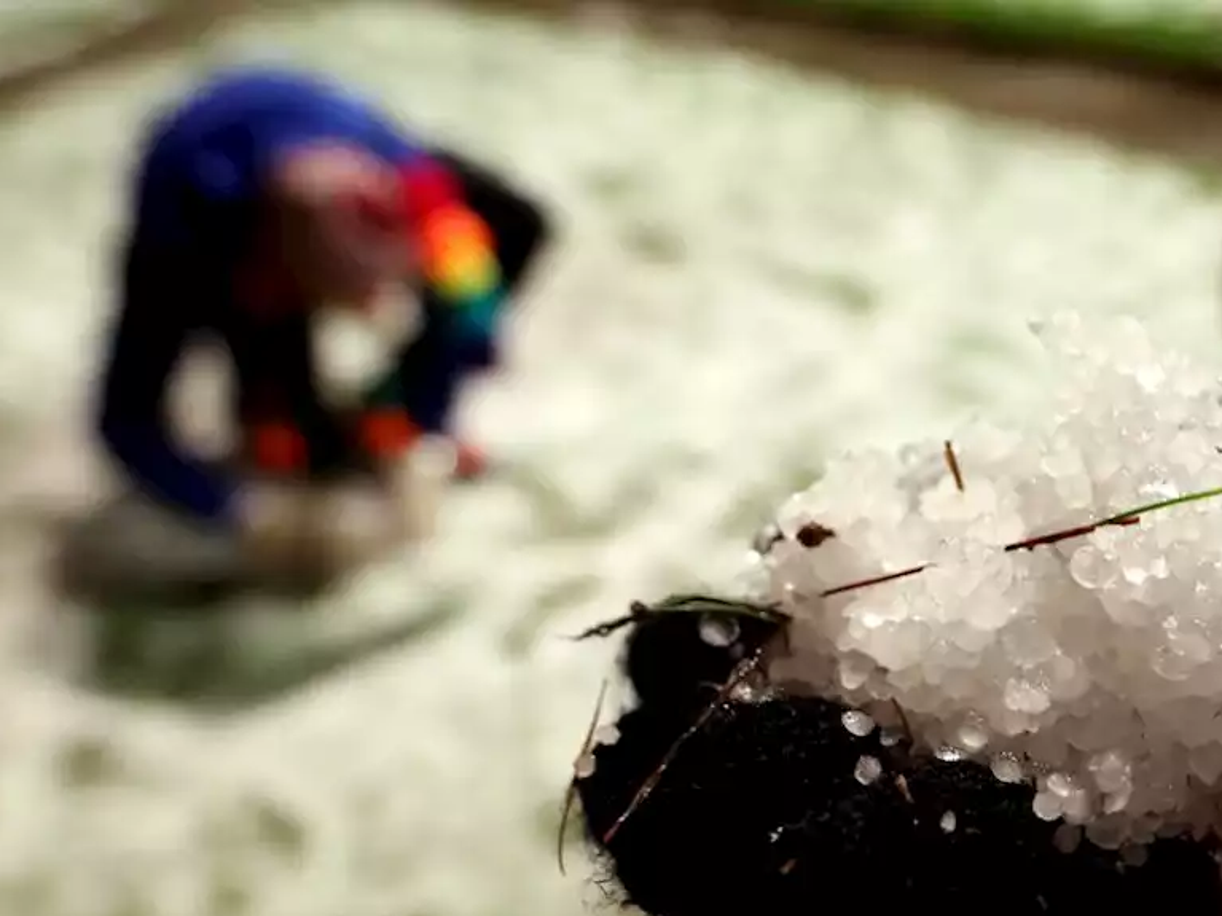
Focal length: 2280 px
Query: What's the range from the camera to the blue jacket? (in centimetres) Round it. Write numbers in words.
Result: three hundred forty-one centimetres
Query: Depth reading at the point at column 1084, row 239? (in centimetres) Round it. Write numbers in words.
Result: four hundred forty-five centimetres
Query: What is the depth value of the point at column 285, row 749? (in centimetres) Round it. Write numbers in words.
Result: three hundred forty centimetres
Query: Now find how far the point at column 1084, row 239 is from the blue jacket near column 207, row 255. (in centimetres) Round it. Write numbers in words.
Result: one hundred seventy-five centimetres
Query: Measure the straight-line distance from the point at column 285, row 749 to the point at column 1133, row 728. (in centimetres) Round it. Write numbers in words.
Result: one hundred eighty-eight centimetres
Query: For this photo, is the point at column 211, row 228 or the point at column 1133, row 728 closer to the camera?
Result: the point at column 1133, row 728
